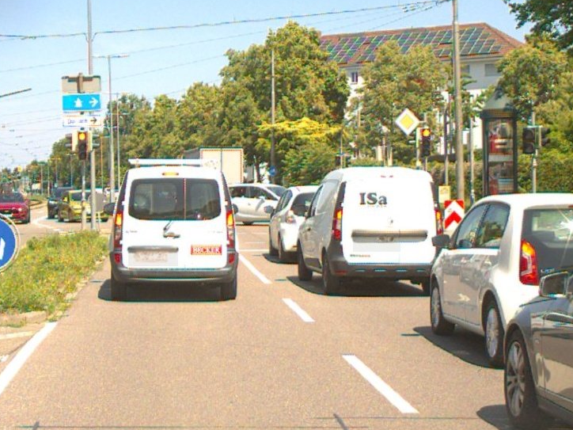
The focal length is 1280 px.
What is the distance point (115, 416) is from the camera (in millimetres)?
8484

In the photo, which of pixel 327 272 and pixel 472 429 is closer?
pixel 472 429

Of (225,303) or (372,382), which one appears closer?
(372,382)

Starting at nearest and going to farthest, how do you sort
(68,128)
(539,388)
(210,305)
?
(539,388), (210,305), (68,128)

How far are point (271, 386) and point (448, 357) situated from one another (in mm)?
2282

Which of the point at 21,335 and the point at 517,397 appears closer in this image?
the point at 517,397

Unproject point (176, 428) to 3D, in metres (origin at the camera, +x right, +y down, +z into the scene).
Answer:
(-0.70, 1.29, 8.15)

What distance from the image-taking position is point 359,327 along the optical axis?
565 inches

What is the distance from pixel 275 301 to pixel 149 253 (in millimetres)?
1802

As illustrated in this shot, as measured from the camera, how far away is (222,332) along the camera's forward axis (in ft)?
44.5

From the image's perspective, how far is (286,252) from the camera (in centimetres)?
2602

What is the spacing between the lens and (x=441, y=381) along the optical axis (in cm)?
1033

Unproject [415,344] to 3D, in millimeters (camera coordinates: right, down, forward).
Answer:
(1262, 1214, 12732)

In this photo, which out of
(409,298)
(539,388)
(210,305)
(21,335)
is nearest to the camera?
(539,388)

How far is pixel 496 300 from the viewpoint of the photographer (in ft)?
37.4

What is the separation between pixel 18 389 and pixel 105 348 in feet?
8.43

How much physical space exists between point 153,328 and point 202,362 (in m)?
2.87

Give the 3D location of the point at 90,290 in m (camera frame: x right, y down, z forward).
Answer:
(-2.90, 1.07, 18.78)

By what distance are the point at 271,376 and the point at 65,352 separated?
2.33 meters

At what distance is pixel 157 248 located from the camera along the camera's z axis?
1708 cm

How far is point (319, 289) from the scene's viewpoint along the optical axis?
19410 millimetres

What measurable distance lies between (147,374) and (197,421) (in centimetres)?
199

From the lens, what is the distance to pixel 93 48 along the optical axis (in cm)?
4088
